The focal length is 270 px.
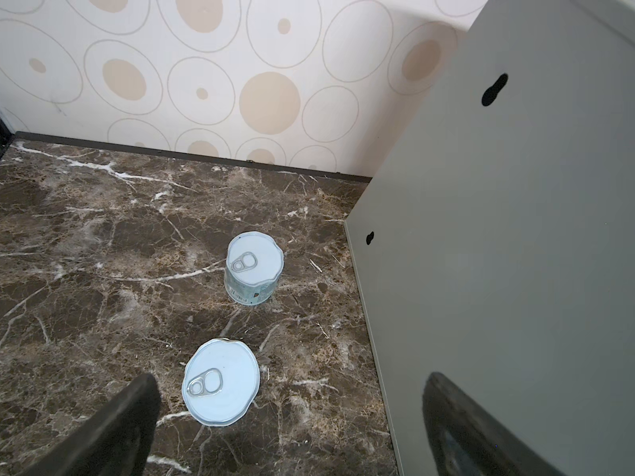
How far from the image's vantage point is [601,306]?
16.6 cm

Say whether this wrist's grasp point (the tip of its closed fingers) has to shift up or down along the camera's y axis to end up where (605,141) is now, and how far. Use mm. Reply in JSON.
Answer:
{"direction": "up", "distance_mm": 102}

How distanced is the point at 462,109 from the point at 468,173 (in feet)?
0.197

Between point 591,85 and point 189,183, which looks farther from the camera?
point 189,183

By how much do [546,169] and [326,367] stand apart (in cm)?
29.5

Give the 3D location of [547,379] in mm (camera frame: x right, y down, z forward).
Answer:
(144, 84, 185)

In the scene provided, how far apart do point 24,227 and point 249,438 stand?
38.5cm

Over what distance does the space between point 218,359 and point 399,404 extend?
0.212 m

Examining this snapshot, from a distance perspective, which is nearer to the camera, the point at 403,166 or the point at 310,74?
the point at 403,166

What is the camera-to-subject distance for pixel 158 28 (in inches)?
13.32

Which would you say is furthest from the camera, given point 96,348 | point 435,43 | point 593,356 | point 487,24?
point 435,43

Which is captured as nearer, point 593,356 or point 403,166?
point 593,356

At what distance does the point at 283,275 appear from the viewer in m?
0.404

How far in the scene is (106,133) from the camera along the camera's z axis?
43.2cm

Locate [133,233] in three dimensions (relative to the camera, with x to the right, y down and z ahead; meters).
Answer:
(-0.266, -0.007, 0.359)

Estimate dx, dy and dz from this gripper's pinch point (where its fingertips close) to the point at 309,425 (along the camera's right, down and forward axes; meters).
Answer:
(0.000, 0.156, 0.222)

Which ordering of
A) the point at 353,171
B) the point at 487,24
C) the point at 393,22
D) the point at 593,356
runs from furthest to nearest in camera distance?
the point at 353,171
the point at 393,22
the point at 487,24
the point at 593,356

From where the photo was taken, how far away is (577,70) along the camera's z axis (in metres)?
0.185

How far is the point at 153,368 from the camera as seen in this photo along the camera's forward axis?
290mm

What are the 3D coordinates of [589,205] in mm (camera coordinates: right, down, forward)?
(157, -18, 174)

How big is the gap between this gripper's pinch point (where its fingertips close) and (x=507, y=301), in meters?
0.192

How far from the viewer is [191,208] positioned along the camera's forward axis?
1.346 ft

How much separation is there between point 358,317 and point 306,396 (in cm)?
13.0

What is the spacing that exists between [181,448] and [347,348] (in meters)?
0.224

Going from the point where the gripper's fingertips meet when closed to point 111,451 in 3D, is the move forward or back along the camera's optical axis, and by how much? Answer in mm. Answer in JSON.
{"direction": "back", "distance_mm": 27}

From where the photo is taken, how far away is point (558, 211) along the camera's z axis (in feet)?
0.616

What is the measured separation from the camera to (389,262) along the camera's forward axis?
0.357 meters
